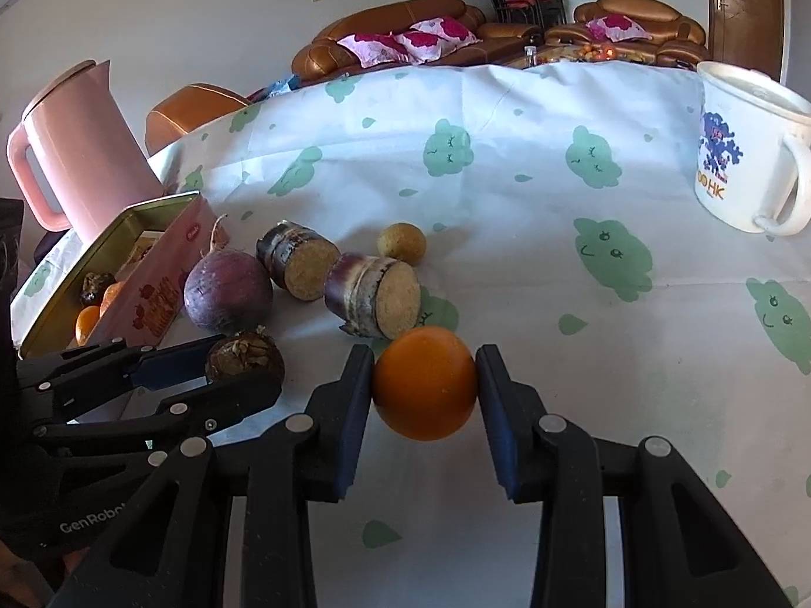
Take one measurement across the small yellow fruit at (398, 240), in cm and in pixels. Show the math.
Physical size ≈ 2.7 cm
Edges: (379, 234), (426, 250)
Size in the image = sqrt((426 - 379)^2 + (250 - 234)^2) = 50 px
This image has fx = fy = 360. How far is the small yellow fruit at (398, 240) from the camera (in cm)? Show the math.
Depth = focal length * physical size / size in the image = 360 * 2.7 / 50 = 19.4 cm
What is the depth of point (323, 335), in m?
0.179
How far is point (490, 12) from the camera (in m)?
3.386
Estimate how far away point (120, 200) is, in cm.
30.3
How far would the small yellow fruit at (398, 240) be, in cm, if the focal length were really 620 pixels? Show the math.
Depth = focal length * physical size / size in the image = 620 * 2.7 / 50 = 33.5 cm
